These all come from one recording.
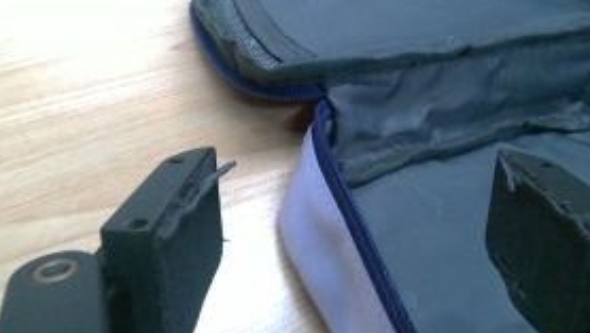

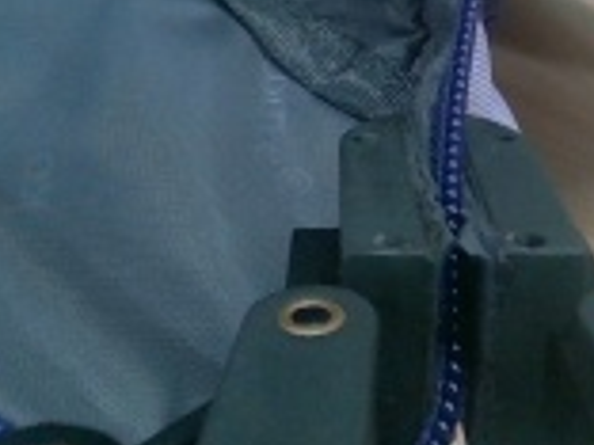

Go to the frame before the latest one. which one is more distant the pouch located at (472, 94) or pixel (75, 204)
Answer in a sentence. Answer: The pouch located at (472, 94) is the more distant one.
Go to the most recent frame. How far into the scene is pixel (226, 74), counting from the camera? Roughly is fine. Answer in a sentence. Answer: The depth is 17 cm.
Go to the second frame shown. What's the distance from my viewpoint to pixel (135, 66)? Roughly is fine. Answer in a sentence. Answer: I'd say 18 cm.
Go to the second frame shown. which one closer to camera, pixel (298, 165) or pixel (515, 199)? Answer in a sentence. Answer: It's pixel (515, 199).
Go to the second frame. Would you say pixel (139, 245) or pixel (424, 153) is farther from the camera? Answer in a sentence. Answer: Pixel (139, 245) is the farther one.
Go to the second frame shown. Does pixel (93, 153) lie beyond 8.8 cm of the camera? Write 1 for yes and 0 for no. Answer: 1
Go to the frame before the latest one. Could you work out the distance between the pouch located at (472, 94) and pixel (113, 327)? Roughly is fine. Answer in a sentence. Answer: The distance is about 18 cm.
